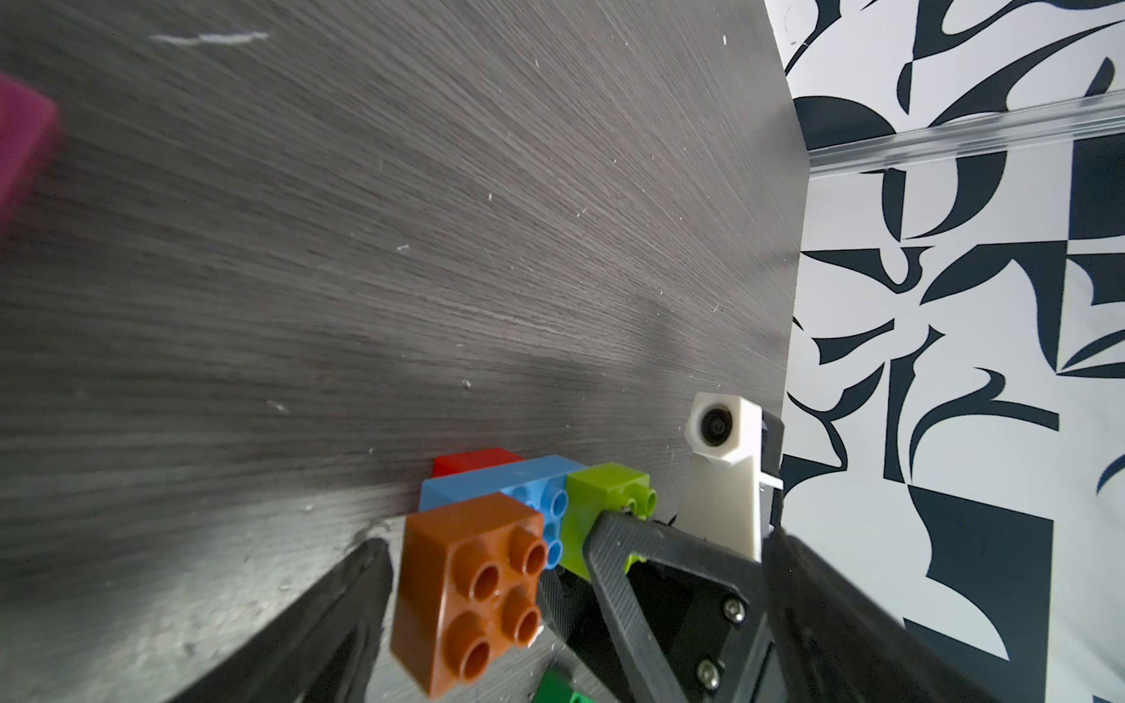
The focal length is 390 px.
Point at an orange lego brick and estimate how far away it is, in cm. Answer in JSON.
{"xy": [474, 548], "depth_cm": 8.9}
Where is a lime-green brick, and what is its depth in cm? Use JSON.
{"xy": [607, 487], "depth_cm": 13.9}
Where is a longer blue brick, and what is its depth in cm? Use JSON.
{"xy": [533, 479], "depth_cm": 13.4}
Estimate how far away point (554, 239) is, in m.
0.189
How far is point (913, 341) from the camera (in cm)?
57.3
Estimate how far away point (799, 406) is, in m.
0.644
